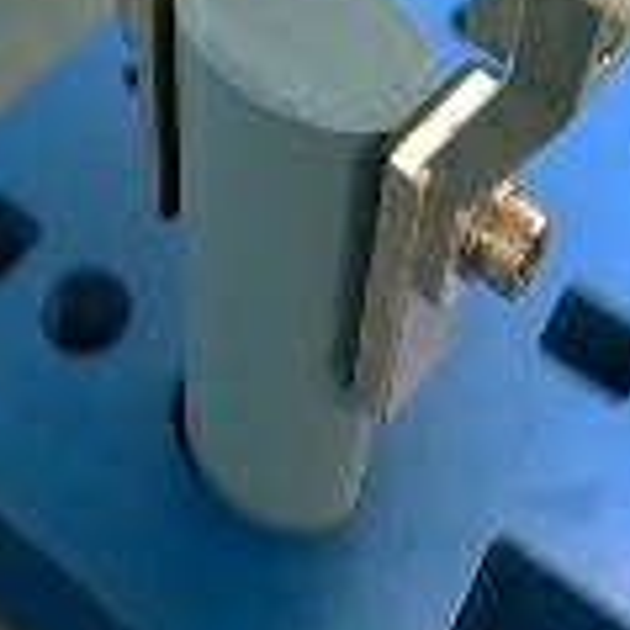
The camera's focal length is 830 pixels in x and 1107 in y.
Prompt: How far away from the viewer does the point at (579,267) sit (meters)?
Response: 0.225 meters

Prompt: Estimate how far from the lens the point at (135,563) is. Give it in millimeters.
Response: 164 millimeters

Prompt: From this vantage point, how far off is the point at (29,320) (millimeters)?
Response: 195 millimeters

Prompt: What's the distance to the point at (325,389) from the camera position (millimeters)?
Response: 145 millimeters

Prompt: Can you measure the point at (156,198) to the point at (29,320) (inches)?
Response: 2.5 inches

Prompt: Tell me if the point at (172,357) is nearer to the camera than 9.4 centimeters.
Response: no

